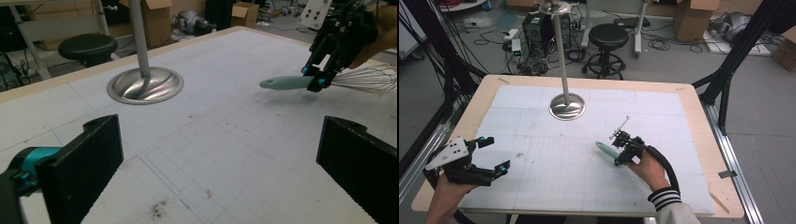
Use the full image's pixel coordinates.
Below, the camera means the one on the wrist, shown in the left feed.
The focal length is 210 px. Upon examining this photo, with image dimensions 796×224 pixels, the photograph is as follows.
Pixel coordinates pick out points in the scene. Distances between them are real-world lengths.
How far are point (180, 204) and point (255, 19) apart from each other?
9.761 feet

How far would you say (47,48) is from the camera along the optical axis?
2.127 meters

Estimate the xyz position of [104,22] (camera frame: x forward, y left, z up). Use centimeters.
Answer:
(175.4, 81.2, 77.6)

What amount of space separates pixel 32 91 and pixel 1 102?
0.158 ft

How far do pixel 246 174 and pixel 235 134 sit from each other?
0.224ft

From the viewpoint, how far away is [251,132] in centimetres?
30.6

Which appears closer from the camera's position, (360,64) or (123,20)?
(360,64)

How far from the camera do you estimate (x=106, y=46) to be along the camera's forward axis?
114.0cm

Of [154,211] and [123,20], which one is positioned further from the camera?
[123,20]

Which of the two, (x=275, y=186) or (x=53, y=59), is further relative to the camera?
(x=53, y=59)

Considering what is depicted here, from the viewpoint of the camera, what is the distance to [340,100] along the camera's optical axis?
0.385m

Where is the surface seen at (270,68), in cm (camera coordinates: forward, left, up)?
(48.8, -17.2, 10.5)

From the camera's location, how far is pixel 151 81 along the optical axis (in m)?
0.401

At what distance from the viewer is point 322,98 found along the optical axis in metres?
0.389

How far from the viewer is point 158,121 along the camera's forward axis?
323mm

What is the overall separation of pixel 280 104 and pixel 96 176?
1.153 feet

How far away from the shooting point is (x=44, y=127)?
306mm
